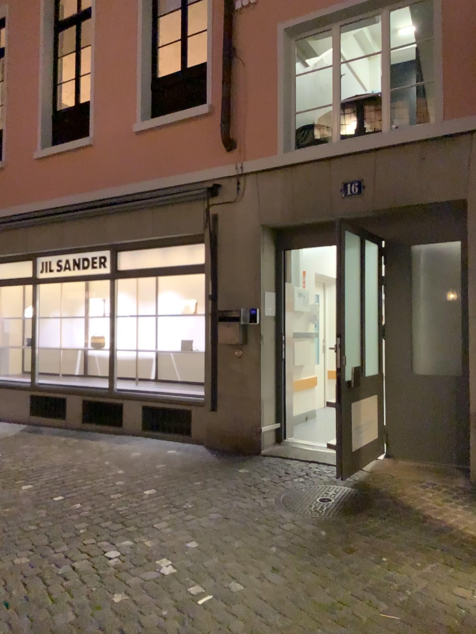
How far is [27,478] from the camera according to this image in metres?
4.71

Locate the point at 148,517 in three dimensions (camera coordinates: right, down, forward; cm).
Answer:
(-62, 146, 371)

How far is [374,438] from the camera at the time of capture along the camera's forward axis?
4840 mm

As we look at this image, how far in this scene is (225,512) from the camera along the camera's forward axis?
3.78 m

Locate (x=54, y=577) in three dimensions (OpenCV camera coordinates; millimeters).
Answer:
(-995, 1457, 2887)

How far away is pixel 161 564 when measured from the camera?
3004mm

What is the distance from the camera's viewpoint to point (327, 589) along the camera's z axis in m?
2.69

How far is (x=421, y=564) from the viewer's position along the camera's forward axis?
2926 millimetres

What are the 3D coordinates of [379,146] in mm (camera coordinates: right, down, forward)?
(1322, -1524, 4918)

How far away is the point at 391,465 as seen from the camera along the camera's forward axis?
4938 millimetres

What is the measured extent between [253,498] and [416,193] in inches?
116

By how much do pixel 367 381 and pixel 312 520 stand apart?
1.40 m

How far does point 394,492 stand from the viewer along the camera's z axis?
13.7 ft

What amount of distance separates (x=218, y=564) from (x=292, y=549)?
1.54ft

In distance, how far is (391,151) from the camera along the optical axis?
192 inches
